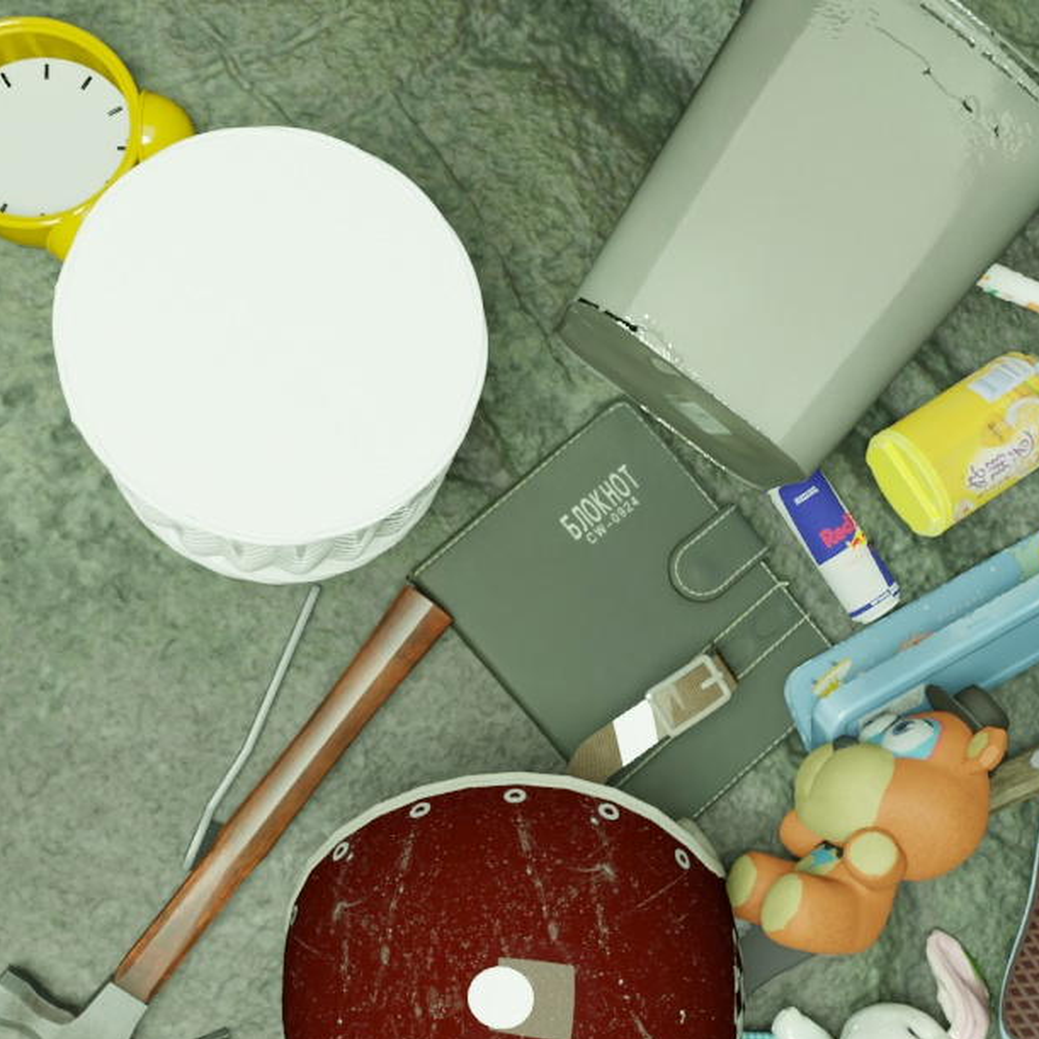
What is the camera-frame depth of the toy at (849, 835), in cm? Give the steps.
Edge pixels: (740, 920), (989, 696)
Physical size across the view: about 17.4 cm
Size in the image = sqrt((989 - 740)^2 + (920 - 696)^2) = 335 px
Focal length: about 1560 px
Distance from the camera = focal length * physical size / size in the image = 1560 * 17.4 / 335 = 81.0 cm
